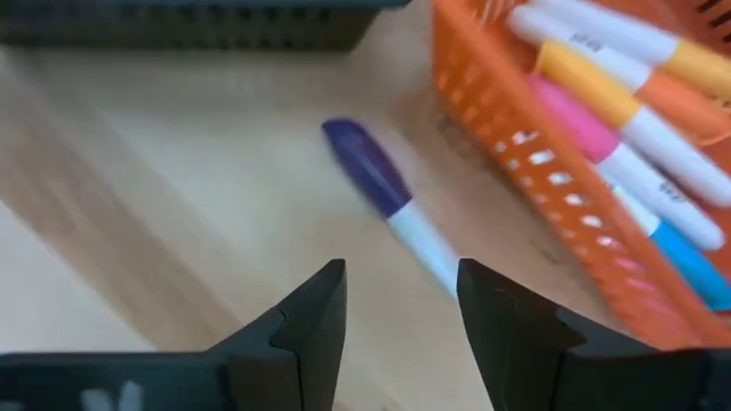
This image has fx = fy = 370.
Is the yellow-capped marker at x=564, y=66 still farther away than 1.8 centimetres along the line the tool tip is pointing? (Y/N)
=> Y.
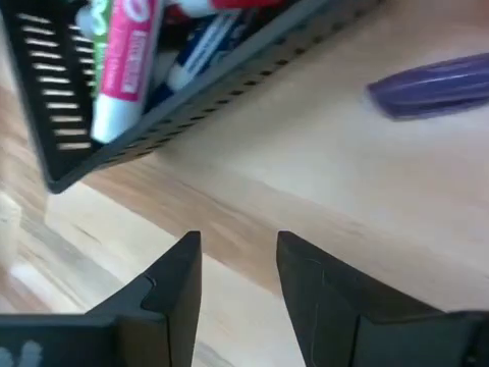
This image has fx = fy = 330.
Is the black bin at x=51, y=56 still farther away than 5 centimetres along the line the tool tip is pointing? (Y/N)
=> Y.
